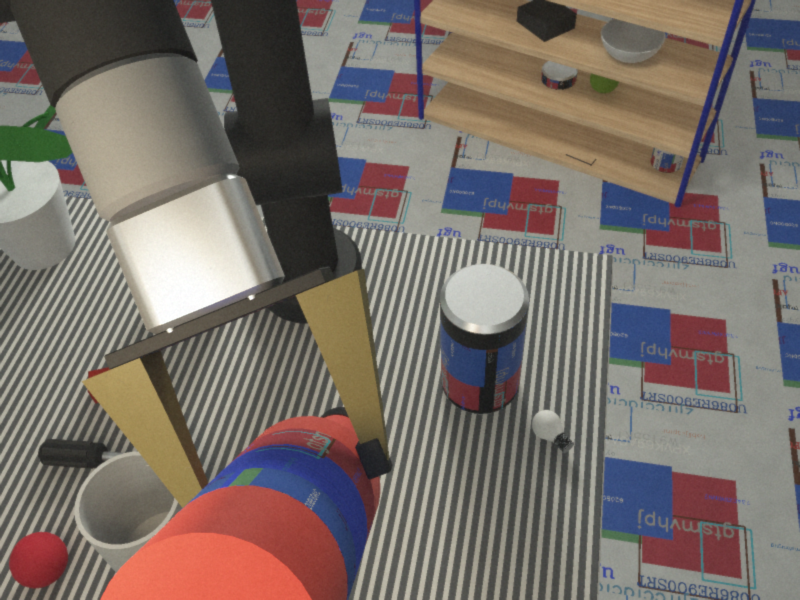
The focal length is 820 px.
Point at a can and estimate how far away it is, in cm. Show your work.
Position in the image: (482, 337)
Endpoints: (441, 339), (524, 339)
Apparent span = 524 − 441 = 83 px
True span ≈ 6.2 cm
Distance from the camera = focal length × true span ÷ apparent span = 820 × 6.2 ÷ 83 = 61.3 cm
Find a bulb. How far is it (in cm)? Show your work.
Position in the image: (551, 429)
Endpoints: (536, 414), (570, 448)
Apparent span = √((570 − 536)² + (448 − 414)²) = 48 px
True span ≈ 3.7 cm
Distance from the camera = focal length × true span ÷ apparent span = 820 × 3.7 ÷ 48 = 63.2 cm
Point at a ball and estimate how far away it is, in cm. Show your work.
Position in the image: (38, 560)
Endpoints: (19, 541), (57, 579)
Apparent span = √((57 − 19)² + (579 − 541)²) = 54 px
True span ≈ 3.9 cm
Distance from the camera = focal length × true span ÷ apparent span = 820 × 3.9 ÷ 54 = 59.2 cm
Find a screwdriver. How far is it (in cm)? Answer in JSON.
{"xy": [74, 453], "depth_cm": 65.8}
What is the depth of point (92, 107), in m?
0.290
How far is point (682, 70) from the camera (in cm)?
177.6
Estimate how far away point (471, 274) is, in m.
0.622
